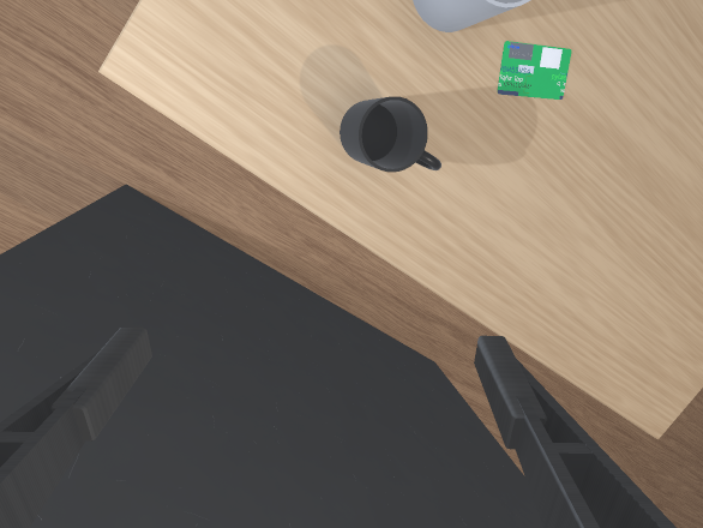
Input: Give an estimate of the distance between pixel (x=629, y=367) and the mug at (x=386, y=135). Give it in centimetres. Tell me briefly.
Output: Measured point to point, pixel (x=629, y=367) and the mug at (x=386, y=135) are 53.0 cm apart.
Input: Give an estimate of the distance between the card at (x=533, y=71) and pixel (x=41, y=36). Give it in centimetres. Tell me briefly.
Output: Measured point to point, the card at (x=533, y=71) and pixel (x=41, y=36) are 93.9 cm apart.
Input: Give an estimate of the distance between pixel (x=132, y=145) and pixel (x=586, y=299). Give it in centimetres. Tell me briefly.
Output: Measured point to point, pixel (x=132, y=145) and pixel (x=586, y=299) are 94.4 cm apart.
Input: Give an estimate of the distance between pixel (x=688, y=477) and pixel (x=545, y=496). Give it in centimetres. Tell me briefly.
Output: Measured point to point, pixel (x=688, y=477) and pixel (x=545, y=496) are 240.1 cm apart.
